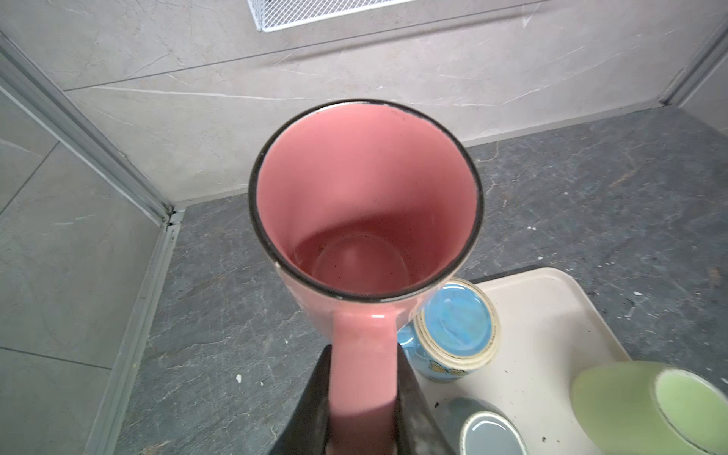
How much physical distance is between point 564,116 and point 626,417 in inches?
22.96

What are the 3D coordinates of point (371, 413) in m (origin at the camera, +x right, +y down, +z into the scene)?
(0.002, 0.047, 0.065)

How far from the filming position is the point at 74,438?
34.6 centimetres

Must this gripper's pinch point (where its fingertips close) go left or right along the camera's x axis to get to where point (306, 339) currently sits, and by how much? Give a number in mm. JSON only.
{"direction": "left", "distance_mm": 81}

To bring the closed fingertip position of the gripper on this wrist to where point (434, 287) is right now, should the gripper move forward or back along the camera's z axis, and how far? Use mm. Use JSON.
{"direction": "back", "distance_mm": 18}

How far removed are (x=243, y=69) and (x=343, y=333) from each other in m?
0.45

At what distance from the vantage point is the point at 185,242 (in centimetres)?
48.2

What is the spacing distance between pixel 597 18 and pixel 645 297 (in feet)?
1.46

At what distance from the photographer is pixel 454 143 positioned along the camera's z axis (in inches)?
4.09

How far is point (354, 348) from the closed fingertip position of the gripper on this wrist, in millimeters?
27

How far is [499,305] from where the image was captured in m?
0.36

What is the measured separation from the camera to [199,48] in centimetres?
37.3

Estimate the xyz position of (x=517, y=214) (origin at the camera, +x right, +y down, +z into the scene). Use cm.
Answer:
(27.1, -0.2, 44.8)

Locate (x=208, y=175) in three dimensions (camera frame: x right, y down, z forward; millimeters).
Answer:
(-326, -79, 533)

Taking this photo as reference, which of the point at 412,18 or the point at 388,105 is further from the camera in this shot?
the point at 412,18

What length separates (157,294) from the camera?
427mm

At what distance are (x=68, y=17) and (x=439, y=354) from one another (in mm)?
579

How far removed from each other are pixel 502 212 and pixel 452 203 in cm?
40.5

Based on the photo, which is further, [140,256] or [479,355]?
[140,256]

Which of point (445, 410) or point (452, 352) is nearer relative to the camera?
point (452, 352)

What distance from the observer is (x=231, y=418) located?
1.041ft

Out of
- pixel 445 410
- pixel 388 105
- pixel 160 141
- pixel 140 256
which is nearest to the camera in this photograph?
pixel 388 105

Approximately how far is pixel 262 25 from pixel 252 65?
0.484ft

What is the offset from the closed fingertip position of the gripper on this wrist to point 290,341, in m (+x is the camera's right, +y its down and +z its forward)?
(-0.105, 0.116, 0.269)

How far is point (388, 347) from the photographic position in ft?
0.24

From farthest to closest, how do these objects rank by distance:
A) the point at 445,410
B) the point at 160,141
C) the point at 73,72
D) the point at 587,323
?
the point at 160,141 > the point at 73,72 > the point at 587,323 > the point at 445,410

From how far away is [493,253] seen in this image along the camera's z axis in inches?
16.19
